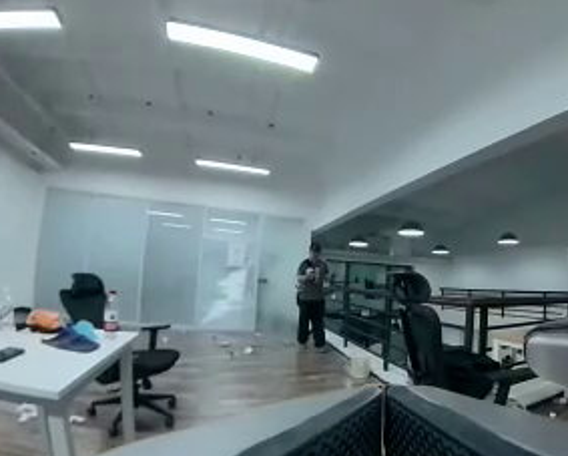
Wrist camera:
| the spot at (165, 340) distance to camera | 4.74m. |
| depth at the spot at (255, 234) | 6.32m. |
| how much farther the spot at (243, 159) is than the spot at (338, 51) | 3.34m. |
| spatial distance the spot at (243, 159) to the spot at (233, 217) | 1.27m. |
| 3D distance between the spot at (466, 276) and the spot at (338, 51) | 5.34m. |
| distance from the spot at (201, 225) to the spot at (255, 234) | 1.06m. |
